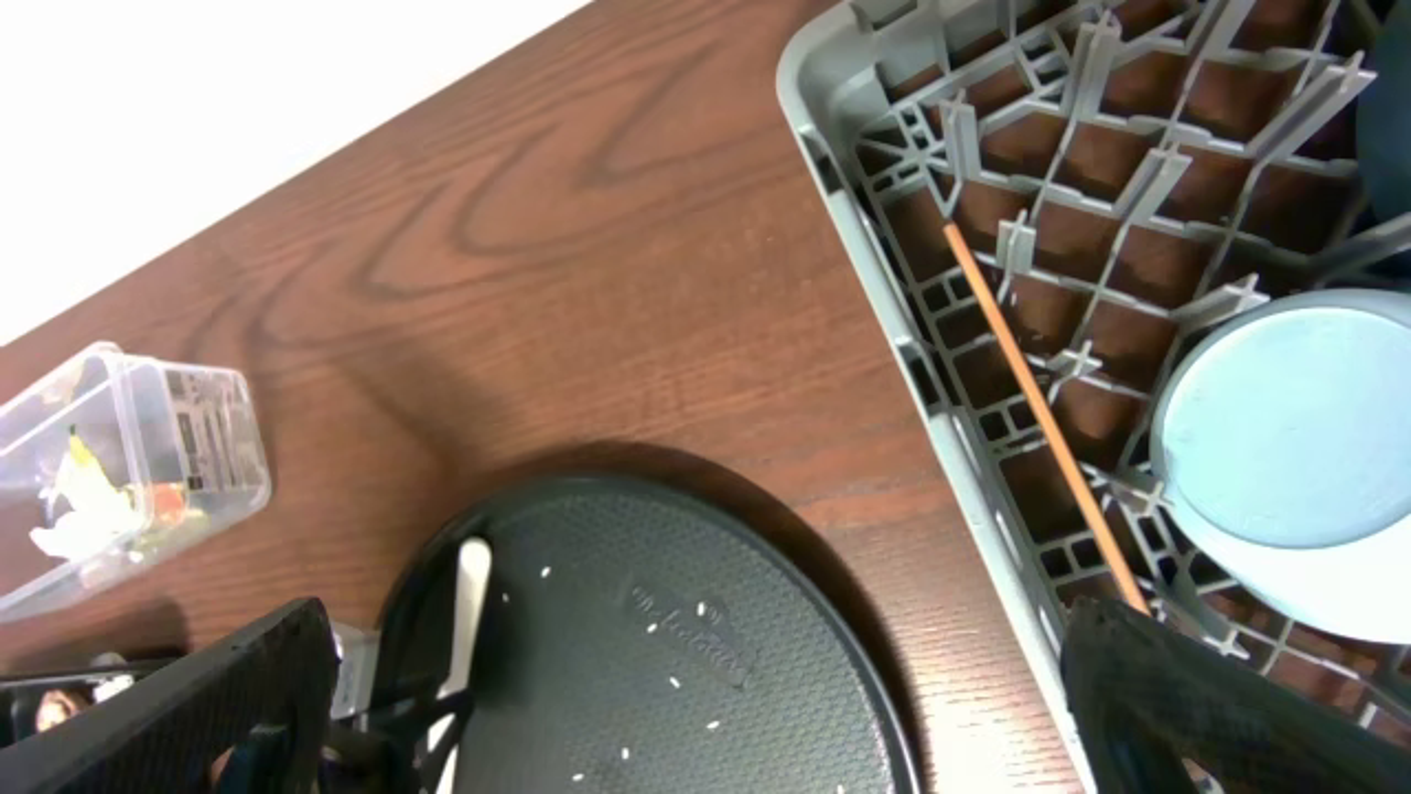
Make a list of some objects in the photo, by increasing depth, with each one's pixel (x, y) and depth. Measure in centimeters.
- orange wooden chopstick: [1103, 537]; 30.4 cm
- gray dish rack: [1132, 179]; 32.0 cm
- clear plastic container: [113, 464]; 53.5 cm

